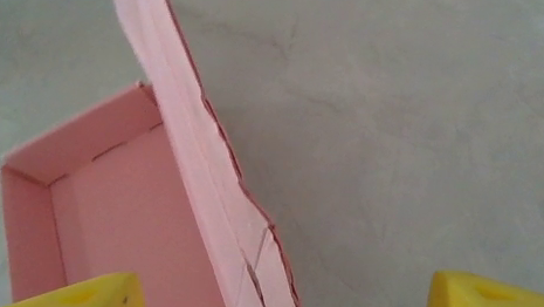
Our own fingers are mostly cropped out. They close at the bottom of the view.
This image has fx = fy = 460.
Measure how far the paper box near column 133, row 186 is from the gripper's fingertips. I need it in m.
Distance from the claw tips to the paper box is estimated at 0.227 m.
